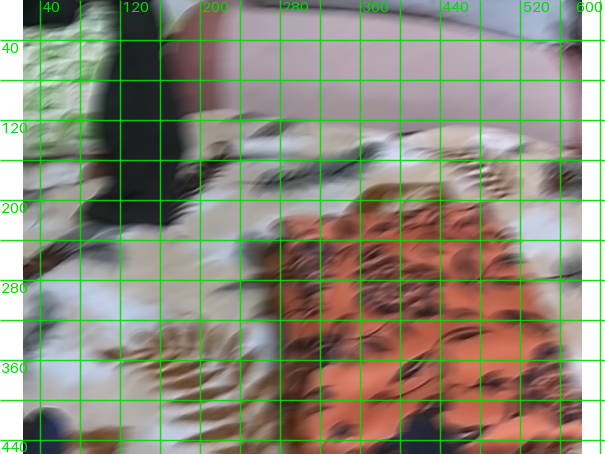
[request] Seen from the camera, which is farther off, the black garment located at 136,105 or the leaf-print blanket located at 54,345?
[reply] black garment
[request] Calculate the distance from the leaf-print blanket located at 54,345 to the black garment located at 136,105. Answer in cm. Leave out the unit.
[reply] 35.0
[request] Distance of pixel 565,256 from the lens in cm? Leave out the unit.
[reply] 51.8
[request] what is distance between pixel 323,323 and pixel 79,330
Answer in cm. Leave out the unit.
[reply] 20.3
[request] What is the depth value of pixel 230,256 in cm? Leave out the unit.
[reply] 47.2
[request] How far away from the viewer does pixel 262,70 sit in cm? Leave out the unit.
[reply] 69.4
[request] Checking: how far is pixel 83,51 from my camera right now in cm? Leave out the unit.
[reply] 55.5
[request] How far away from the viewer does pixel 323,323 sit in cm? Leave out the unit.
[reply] 32.5
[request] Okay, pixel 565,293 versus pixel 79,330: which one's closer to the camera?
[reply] pixel 79,330
